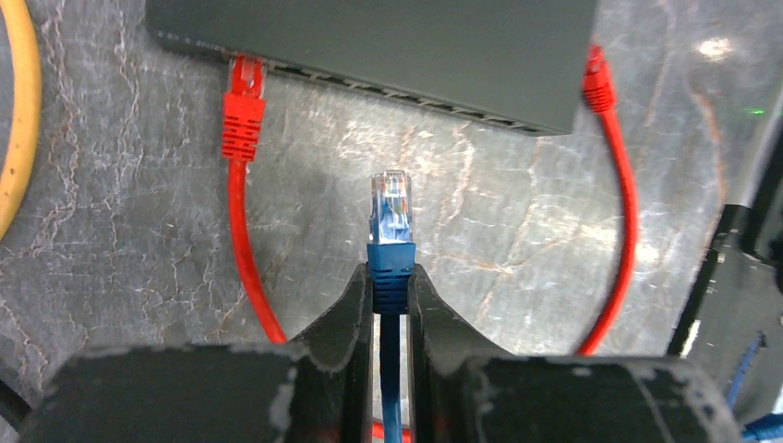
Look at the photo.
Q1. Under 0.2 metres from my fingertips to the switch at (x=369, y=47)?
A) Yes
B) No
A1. A

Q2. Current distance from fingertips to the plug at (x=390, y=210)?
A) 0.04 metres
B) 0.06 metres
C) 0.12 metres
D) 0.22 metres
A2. A

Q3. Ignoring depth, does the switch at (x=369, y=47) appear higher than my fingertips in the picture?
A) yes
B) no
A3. A

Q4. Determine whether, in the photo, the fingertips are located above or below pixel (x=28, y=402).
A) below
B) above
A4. B

